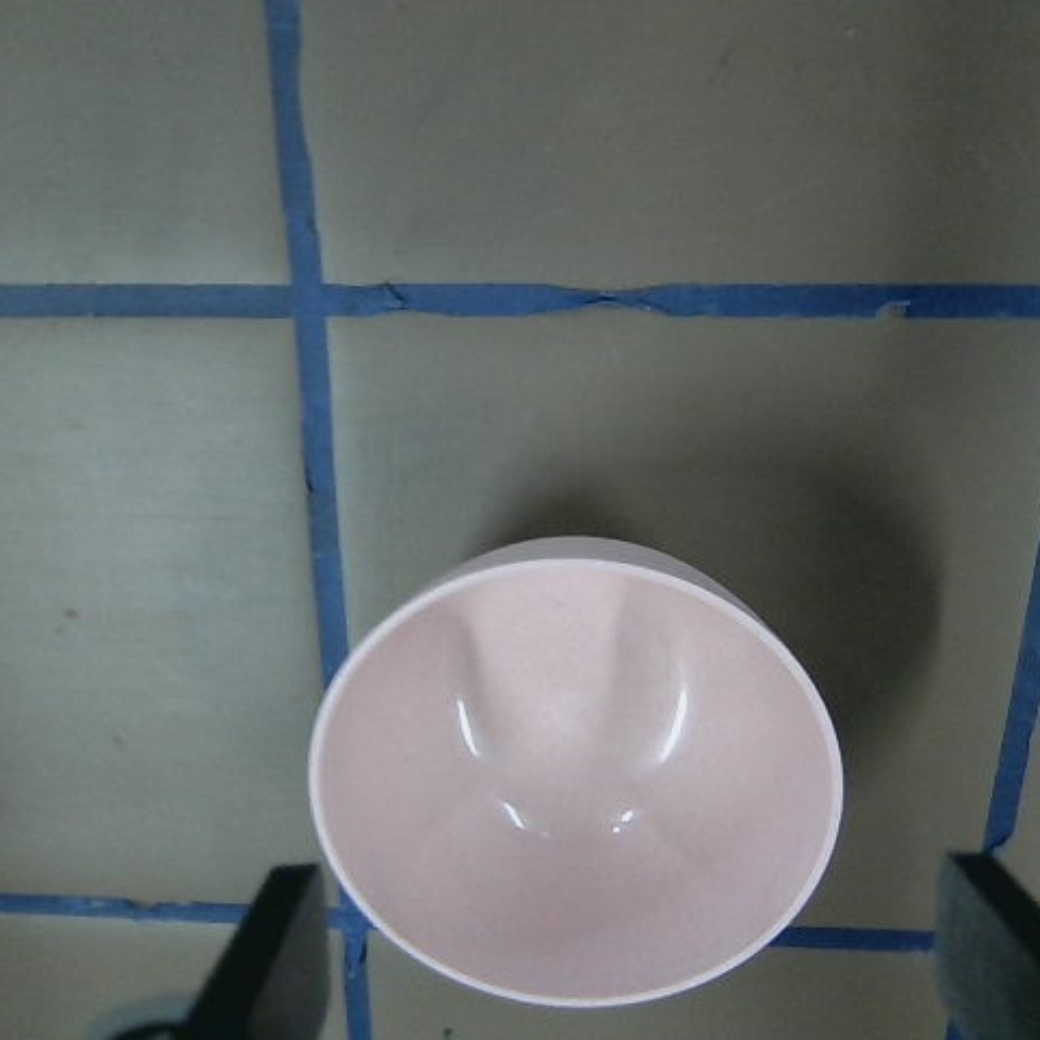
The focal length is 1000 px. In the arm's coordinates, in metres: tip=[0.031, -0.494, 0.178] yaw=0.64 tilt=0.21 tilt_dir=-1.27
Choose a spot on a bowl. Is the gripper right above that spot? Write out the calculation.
Bowl: at (577, 785)
Where the gripper would land: (625, 542)
Gap right in the image ~ -0.016 m
Gap up in the image ~ -0.092 m
Image right, in the arm's axes = (cos(yaw), sin(yaw)) = (cos(0.64), sin(0.64)) = (0.802, 0.597)
Image up, in the arm's axes = (-sin(yaw), cos(yaw)) = (-0.597, 0.802)
Move = gap right * image right + gap up * image up = -0.016 * (0.802, 0.597) + (-0.092) * (-0.597, 0.802) = (0.042, -0.083) m
Target = tip + move = (0.031, -0.494) + (0.042, -0.083) = (0.073, -0.577) m
Distance to move = sqrt(0.042**2 + (-0.083)**2) = 0.093 m
Lined up (within 0.02 m)? 0.093 >= 0.02, so no
